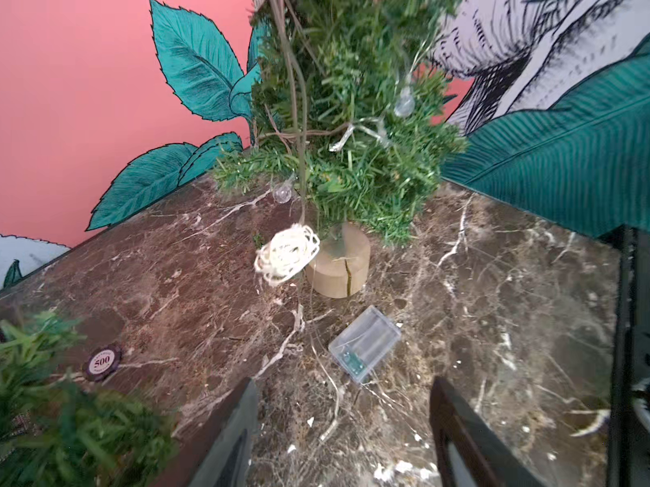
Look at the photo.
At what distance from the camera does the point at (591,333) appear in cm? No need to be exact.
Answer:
33 centimeters.
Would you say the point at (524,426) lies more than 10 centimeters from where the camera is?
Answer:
Yes.
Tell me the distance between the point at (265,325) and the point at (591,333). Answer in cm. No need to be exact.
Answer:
42 centimeters.
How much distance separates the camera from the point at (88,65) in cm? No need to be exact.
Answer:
42 centimeters.
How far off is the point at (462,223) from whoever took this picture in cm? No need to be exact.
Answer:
47 centimeters.
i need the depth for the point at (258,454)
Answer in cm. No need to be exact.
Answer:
28 centimeters.
